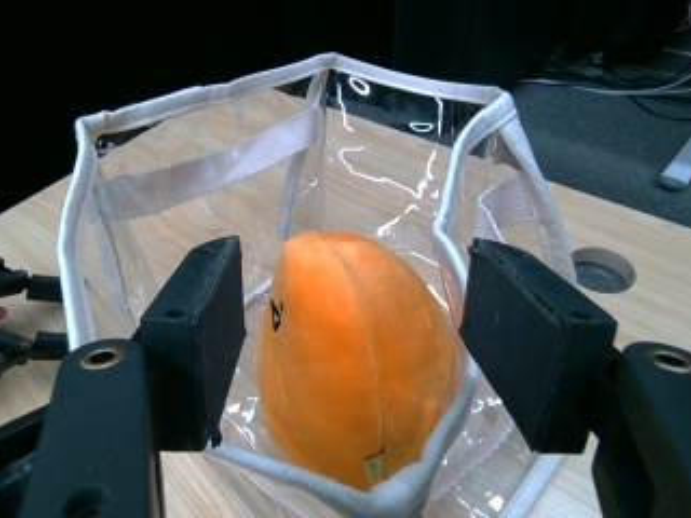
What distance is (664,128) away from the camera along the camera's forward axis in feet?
5.15

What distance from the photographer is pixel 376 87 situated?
0.34 metres

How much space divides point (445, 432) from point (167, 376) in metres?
0.06

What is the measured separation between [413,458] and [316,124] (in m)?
0.23

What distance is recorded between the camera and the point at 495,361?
3.72 inches

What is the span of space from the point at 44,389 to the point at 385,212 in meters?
0.30

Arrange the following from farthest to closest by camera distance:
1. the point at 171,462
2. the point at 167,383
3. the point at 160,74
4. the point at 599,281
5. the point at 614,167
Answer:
the point at 614,167 > the point at 160,74 > the point at 599,281 > the point at 171,462 > the point at 167,383

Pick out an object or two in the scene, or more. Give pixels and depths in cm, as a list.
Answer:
- orange toy [357, 346]: 20.5 cm

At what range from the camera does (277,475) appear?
0.321 ft

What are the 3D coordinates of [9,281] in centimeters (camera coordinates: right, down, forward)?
(-27.8, 1.9, 36.9)

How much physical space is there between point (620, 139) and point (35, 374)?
1.71 meters

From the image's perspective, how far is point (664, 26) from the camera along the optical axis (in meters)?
1.60

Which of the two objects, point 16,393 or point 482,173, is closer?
point 482,173

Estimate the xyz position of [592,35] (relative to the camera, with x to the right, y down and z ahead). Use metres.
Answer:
(0.916, -0.833, 1.794)

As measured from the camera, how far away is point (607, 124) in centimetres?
161.4

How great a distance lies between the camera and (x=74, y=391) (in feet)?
0.19

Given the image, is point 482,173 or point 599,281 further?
point 599,281

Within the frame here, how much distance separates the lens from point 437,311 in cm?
25.0
